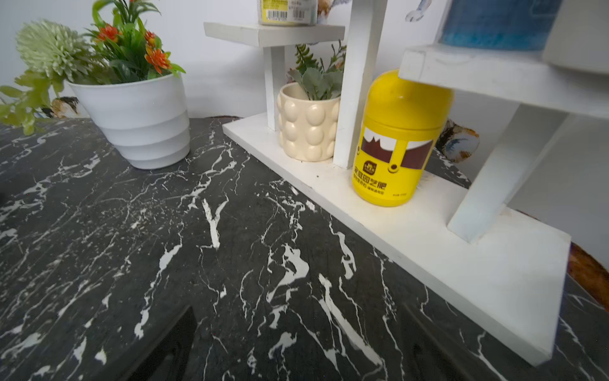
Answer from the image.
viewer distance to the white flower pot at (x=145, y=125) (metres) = 0.277
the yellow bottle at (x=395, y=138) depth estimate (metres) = 0.190
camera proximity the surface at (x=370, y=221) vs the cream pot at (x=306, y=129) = surface at (x=370, y=221)
